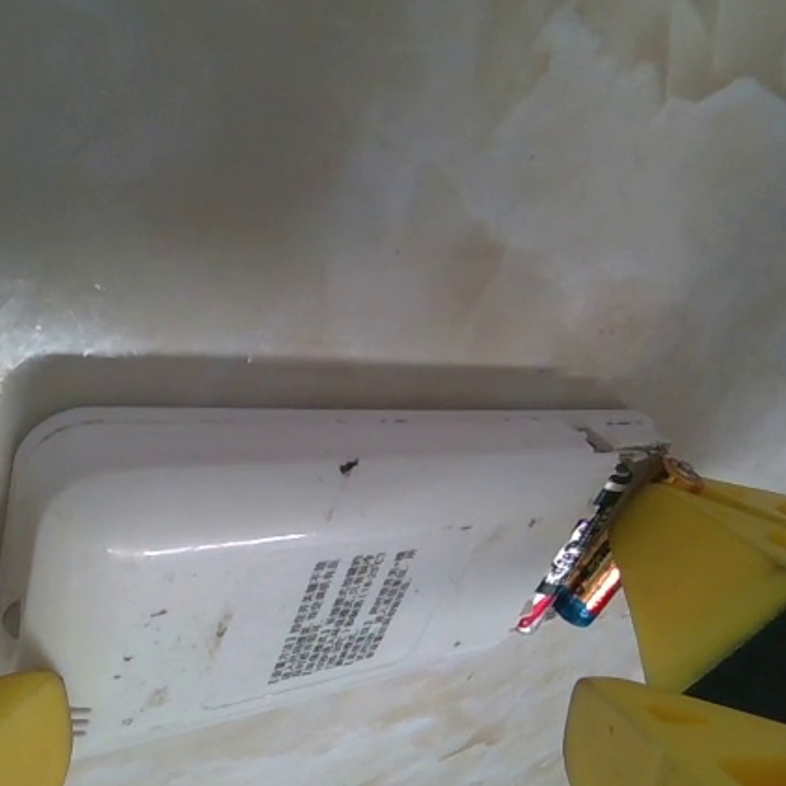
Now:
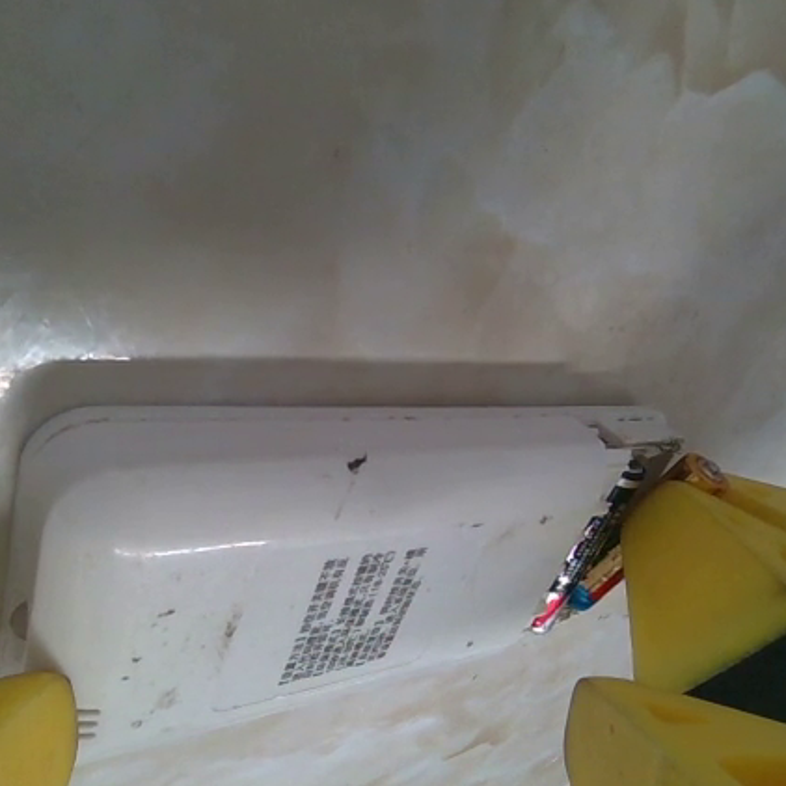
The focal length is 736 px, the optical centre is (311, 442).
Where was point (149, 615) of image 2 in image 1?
[141, 615]
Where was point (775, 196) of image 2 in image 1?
[763, 200]
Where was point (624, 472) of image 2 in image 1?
[612, 475]
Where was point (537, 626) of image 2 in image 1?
[524, 627]
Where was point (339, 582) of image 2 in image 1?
[330, 583]
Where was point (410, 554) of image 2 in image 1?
[400, 555]
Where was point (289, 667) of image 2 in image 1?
[279, 666]
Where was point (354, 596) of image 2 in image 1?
[344, 597]
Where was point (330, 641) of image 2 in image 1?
[320, 641]
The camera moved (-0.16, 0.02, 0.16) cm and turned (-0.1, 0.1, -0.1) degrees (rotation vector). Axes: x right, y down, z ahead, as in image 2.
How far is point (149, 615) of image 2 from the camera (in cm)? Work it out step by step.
In image 1: (141, 615)
Lens distortion: small
Corrected for the turn = (141, 615) rotated by (0.1, -0.1, 0.1) degrees = (139, 613)
Shift in x = 139 - 149 = -10 px
Pixels from centre = 139 - 311 = -172 px
Depth = (focal length · move right - pixels from centre · move ahead) / shift = (736 · (-0.16) - (-172) · 0.16) / (-10) = (-117.76 - (-27.52)) / (-10) = -90.24 / (-10) = 9.0 cm
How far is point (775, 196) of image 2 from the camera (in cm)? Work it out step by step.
In image 1: (763, 200)
Lens distortion: small
Corrected for the turn = (763, 200) rotated by (0.1, -0.1, 0.1) degrees = (762, 200)
Shift in x = 762 - 775 = -13 px
Pixels from centre = 762 - 311 = 451 px
Depth = (focal length · move right - pixels from centre · move ahead) / shift = (736 · (-0.16) - 451 · 0.16) / (-13) = (-117.76 - 72.16) / (-13) = -189.92 / (-13) = 14.6 cm
